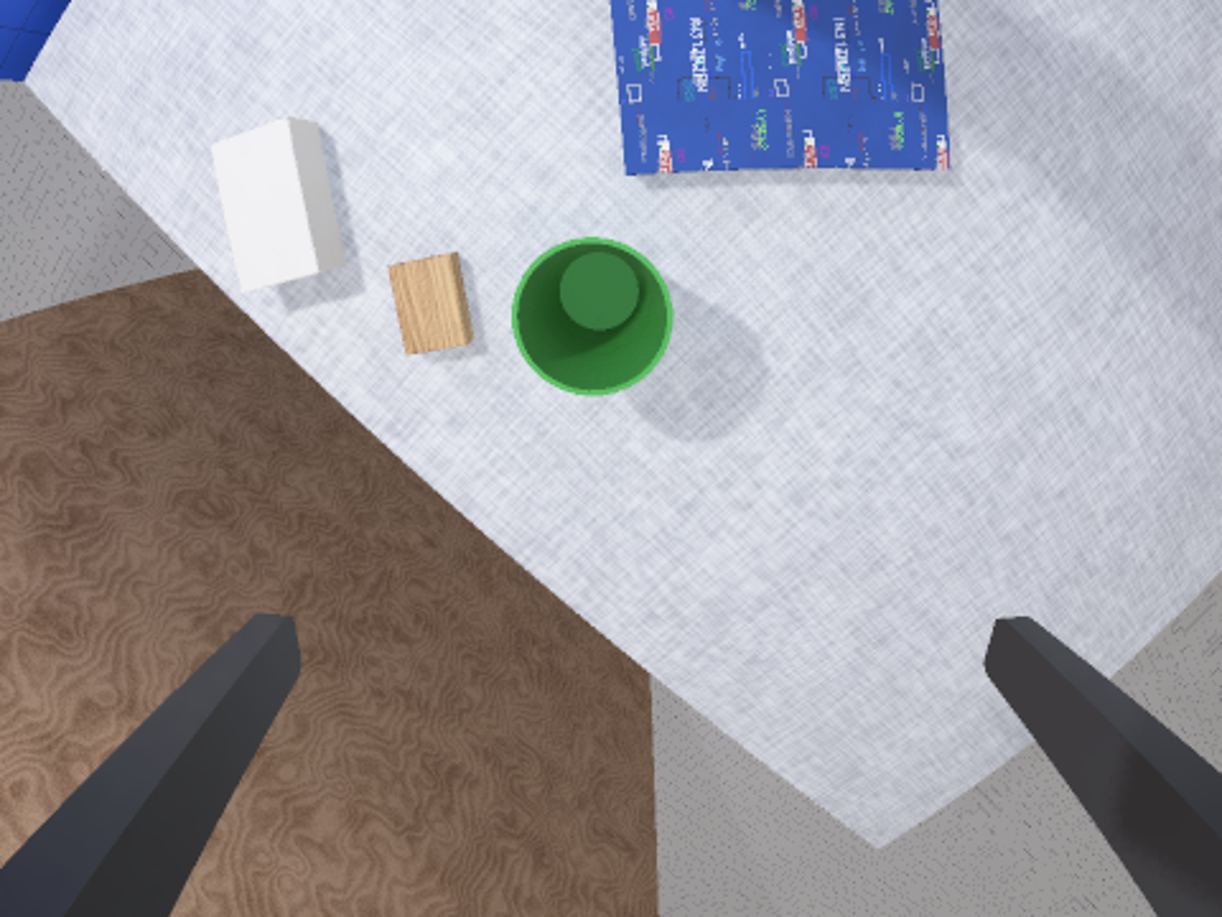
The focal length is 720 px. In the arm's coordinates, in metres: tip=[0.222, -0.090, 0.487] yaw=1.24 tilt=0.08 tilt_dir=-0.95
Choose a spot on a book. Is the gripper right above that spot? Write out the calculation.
Book: at (780, 85)
Spot straight below the gripper: (631, 286)
Gap right in the image ≈ 0.087 m
Gap up in the image ≈ 0.134 m
Image right, in the arm's axes = (cos(yaw), sin(yaw)) = (cos(1.24), sin(1.24)) = (0.325, 0.946)
Image up, in the arm's axes = (-sin(yaw), cos(yaw)) = (-0.946, 0.325)
Move = gap right × image right + gap up × image up = 0.087 × (0.325, 0.946) + 0.134 × (-0.946, 0.325) = (-0.098, 0.126) m
Target = tip + move = (0.222, -0.090) + (-0.098, 0.126) = (0.124, 0.036) m
Length of the move = √((-0.098)² + 0.126²) = 0.160 m
Lined up (within 0.02 m)? 0.160 ≥ 0.02, so no
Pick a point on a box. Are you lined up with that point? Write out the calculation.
Box: at (278, 202)
Spot straight below the gripper: (631, 286)
Gap right in the image ≈ -0.220 m
Gap up in the image ≈ 0.061 m
Image right, in the arm's axes = (cos(yaw), sin(yaw)) = (cos(1.24), sin(1.24)) = (0.325, 0.946)
Image up, in the arm's axes = (-sin(yaw), cos(yaw)) = (-0.946, 0.325)
Move = gap right × image right + gap up × image up = -0.220 × (0.325, 0.946) + 0.061 × (-0.946, 0.325) = (-0.129, -0.188) m
Target = tip + move = (0.222, -0.090) + (-0.129, -0.188) = (0.093, -0.278) m
Length of the move = √((-0.129)² + (-0.188)²) = 0.228 m
Lined up (within 0.02 m)? 0.228 ≥ 0.02, so no
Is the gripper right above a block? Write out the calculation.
Block: at (431, 304)
Spot straight below the gripper: (631, 286)
Gap right in the image ≈ -0.126 m
Gap up in the image ≈ -0.011 m
Image right, in the arm's axes = (cos(yaw), sin(yaw)) = (cos(1.24), sin(1.24)) = (0.325, 0.946)
Image up, in the arm's axes = (-sin(yaw), cos(yaw)) = (-0.946, 0.325)
Move = gap right × image right + gap up × image up = -0.126 × (0.325, 0.946) + (-0.011) × (-0.946, 0.325) = (-0.031, -0.123) m
Target = tip + move = (0.222, -0.090) + (-0.031, -0.123) = (0.191, -0.213) m
Length of the move = √((-0.031)² + (-0.123)²) = 0.127 m
Lined up (within 0.02 m)? 0.127 ≥ 0.02, so no
